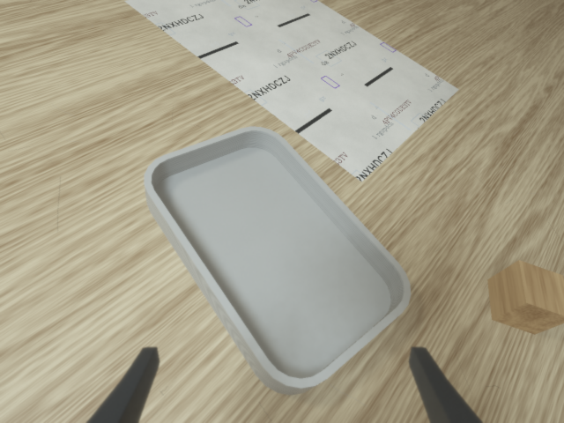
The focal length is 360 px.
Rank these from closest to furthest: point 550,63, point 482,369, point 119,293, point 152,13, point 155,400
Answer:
point 155,400, point 119,293, point 482,369, point 152,13, point 550,63

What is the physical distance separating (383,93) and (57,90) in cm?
28.9

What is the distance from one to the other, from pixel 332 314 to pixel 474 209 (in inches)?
6.50

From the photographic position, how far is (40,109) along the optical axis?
259 mm

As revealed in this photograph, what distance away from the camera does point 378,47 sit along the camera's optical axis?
0.420 m

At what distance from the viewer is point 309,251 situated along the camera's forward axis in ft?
0.776

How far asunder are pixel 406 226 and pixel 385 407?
127 mm

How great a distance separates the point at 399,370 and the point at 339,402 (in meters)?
0.042

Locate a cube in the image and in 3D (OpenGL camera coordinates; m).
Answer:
(527,297), at (0.148, -0.052, -0.219)

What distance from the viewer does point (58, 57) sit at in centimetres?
29.4

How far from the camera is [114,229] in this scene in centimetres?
21.9

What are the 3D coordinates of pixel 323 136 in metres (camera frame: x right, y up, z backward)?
(0.036, 0.064, -0.309)

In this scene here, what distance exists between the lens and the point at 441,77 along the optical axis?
1.347ft

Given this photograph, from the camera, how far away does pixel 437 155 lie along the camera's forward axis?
32.8 centimetres

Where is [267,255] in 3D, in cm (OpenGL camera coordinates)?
(-0.9, -2.7, -22.8)

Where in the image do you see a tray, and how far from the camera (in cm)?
[275, 255], 22.9 cm

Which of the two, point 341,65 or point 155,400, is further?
point 341,65

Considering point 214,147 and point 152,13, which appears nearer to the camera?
point 214,147

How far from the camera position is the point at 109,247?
21.2 cm
